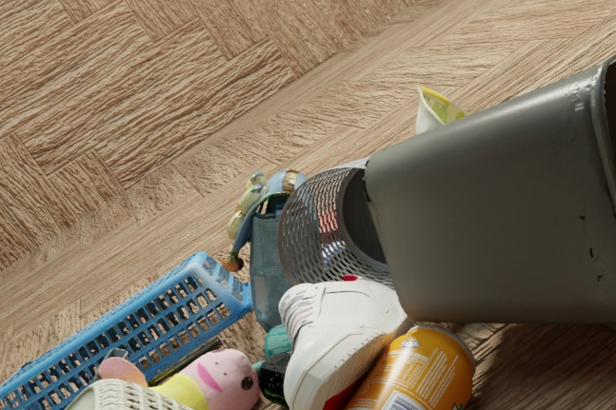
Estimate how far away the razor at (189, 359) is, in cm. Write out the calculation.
Opposite edges: (149, 383), (221, 340)
Actual size across the line of sight ≈ 10.8 cm
Apparent size = sqrt((221 - 149)^2 + (383 - 340)^2) = 84 px
Focal length ≈ 870 px
Distance from the camera = focal length * actual size / apparent size = 870 * 10.8 / 84 = 111.9 cm
